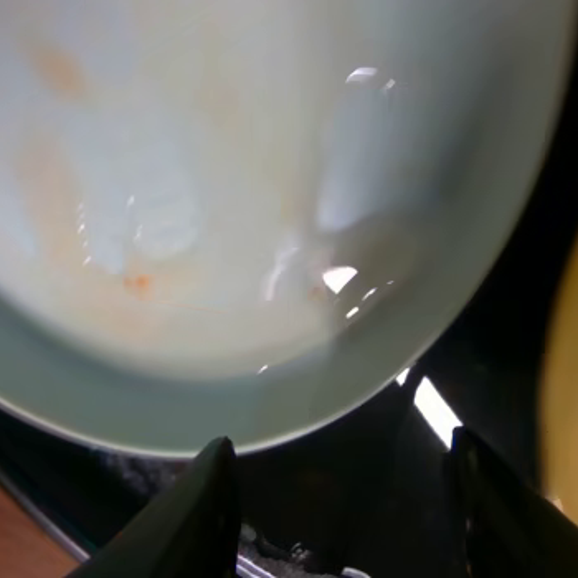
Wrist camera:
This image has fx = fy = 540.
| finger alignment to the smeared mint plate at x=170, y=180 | Left 3.5 centimeters / up 4.2 centimeters. |
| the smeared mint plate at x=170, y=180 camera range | 11.8 centimeters. |
